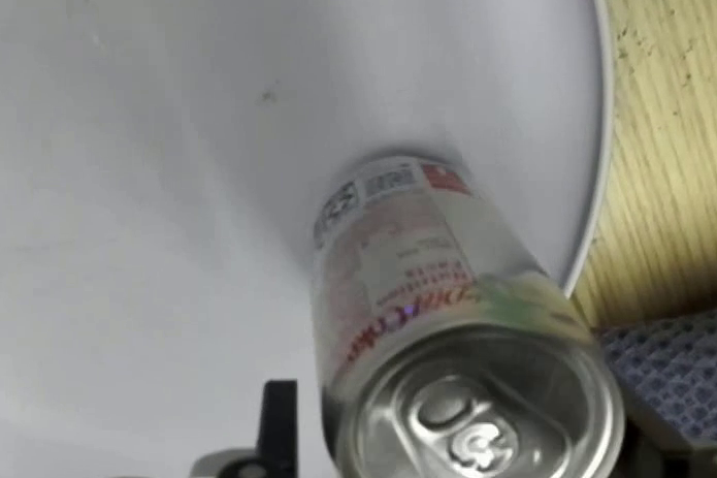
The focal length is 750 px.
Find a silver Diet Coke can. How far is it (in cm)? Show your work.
Pixel: (400, 253)
Endpoints: (323, 413), (562, 291)
Apparent size = sqrt((562 - 323)^2 + (413 - 291)^2) = 268 px
Actual size ≈ 5.3 cm
Distance from the camera = focal length * actual size / apparent size = 750 * 5.3 / 268 = 14.8 cm
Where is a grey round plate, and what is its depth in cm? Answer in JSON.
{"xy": [29, 233], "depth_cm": 23.0}
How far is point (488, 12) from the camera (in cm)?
20.3
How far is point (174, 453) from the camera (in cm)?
26.4
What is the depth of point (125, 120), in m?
0.216
